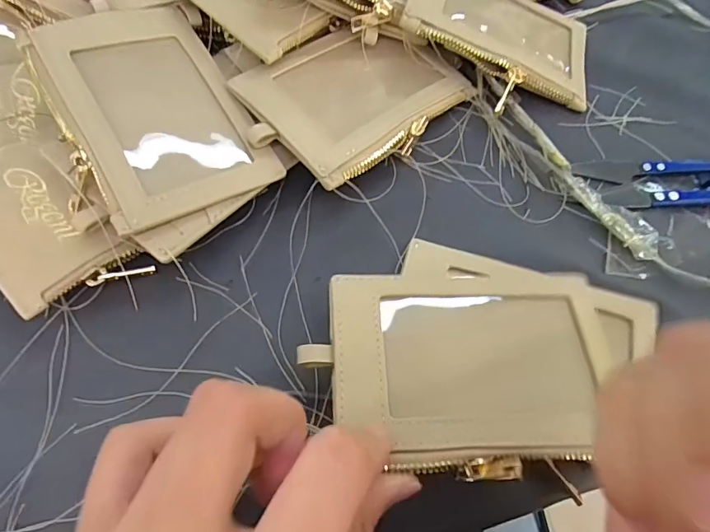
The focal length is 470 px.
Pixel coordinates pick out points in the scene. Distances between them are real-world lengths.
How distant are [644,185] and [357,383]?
0.18 metres

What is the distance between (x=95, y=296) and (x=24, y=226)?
0.04 meters

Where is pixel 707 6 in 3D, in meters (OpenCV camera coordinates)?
(0.227, -0.167, 0.300)

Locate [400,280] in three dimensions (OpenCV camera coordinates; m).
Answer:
(0.019, 0.006, 0.194)

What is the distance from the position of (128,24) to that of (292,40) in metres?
0.08

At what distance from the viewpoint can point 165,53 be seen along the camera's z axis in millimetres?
219

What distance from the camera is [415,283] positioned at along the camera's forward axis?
0.636 feet

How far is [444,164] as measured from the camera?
233mm

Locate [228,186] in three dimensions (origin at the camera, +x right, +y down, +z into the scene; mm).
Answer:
(-55, -35, 202)

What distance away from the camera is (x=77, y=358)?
186mm

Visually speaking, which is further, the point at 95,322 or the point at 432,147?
the point at 432,147

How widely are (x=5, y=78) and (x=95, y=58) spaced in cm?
5.6

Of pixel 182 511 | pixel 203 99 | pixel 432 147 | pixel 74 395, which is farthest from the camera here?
pixel 432 147

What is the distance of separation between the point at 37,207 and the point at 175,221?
59 millimetres

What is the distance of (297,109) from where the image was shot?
21.5 centimetres

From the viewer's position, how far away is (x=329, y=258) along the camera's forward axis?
21.0 cm

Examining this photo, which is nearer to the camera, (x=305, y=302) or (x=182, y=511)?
(x=182, y=511)

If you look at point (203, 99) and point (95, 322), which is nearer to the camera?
point (95, 322)

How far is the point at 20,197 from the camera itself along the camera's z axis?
7.64 inches

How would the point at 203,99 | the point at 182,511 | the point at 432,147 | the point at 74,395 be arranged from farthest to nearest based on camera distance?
the point at 432,147 → the point at 203,99 → the point at 74,395 → the point at 182,511

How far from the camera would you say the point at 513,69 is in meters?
0.24

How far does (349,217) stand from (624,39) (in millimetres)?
210

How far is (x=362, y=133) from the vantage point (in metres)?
0.22
